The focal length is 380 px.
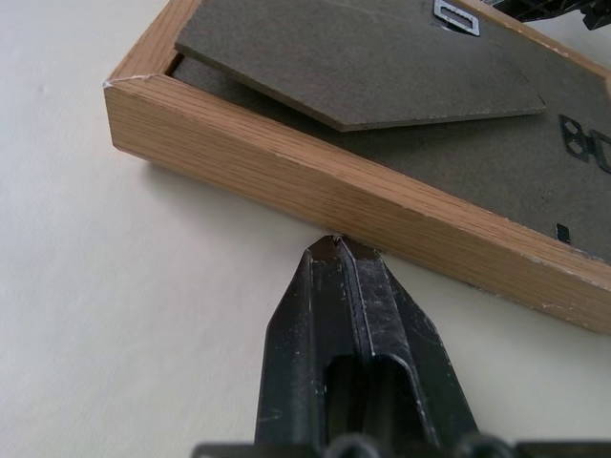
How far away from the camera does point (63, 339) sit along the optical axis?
7.9cm

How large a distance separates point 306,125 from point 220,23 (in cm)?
2.9

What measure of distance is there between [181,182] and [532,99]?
0.429 ft

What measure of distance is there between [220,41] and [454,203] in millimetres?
67

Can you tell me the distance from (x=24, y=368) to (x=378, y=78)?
0.340ft

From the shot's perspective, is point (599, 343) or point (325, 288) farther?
point (599, 343)

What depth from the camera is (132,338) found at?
0.271 feet

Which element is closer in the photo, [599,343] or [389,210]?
[389,210]

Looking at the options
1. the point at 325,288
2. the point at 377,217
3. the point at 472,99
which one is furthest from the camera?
the point at 472,99

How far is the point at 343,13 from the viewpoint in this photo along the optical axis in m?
0.11

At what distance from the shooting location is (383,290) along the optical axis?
0.07m

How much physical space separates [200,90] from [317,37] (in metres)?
0.03

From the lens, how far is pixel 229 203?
0.335ft

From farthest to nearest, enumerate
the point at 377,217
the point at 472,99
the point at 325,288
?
the point at 472,99 → the point at 377,217 → the point at 325,288

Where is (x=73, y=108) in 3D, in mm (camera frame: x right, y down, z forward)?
(-65, -34, 104)

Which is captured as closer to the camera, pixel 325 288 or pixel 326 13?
pixel 325 288

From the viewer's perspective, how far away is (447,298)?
0.365 ft

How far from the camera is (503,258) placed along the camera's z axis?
3.74 inches

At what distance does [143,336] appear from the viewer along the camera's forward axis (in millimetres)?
83

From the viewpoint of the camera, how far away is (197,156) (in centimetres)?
8.8

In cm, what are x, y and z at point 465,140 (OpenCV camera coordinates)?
(4.9, -2.8, 11.4)

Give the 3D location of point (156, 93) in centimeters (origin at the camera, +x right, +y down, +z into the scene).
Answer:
(-3.2, -3.0, 8.1)

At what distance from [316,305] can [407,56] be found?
0.277 feet
